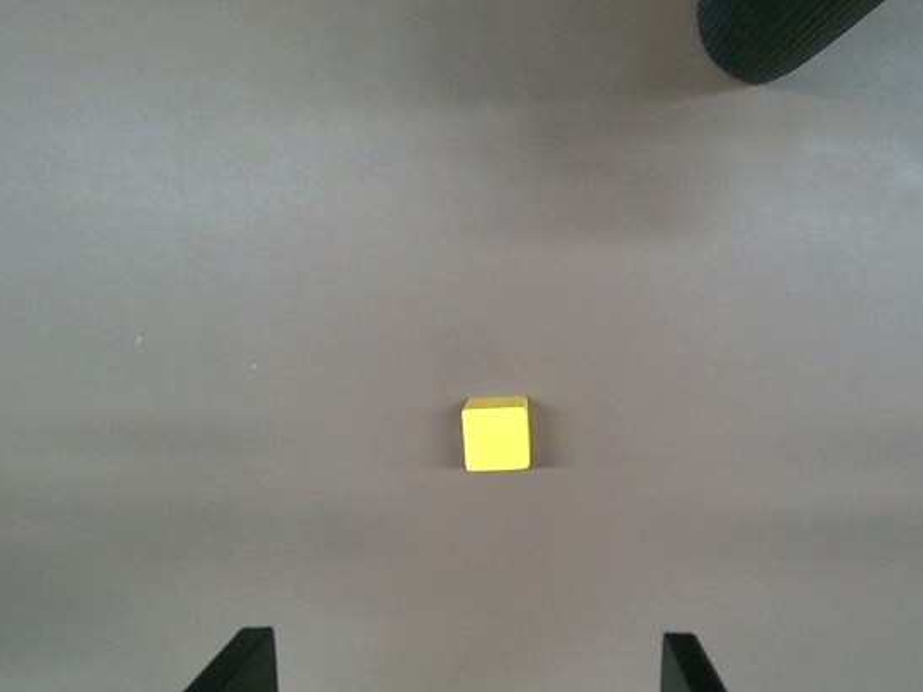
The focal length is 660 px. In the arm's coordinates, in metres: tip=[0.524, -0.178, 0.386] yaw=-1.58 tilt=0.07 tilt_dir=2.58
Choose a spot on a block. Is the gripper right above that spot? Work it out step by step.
Block: at (496, 436)
Where the gripper would land: (517, 407)
Error right in the picture: about -0.016 m
Error up in the picture: about -0.021 m
Picture right, in the arm's axes = (cos(yaw), sin(yaw)) = (cos(-1.58), sin(-1.58)) = (-0.009, -1.000)
Picture up, in the arm's axes = (-sin(yaw), cos(yaw)) = (1.000, -0.009)
Move = error right * picture right + error up * picture up = -0.016 * (-0.009, -1.000) + (-0.021) * (1.000, -0.009) = (-0.021, 0.016) m
Goal = tip + move = (0.524, -0.178) + (-0.021, 0.016) = (0.503, -0.162) m
Distance to move = sqrt((-0.021)^2 + 0.016^2) = 0.026 m
Lined up (within 0.02 m)? 0.026 >= 0.02, so no
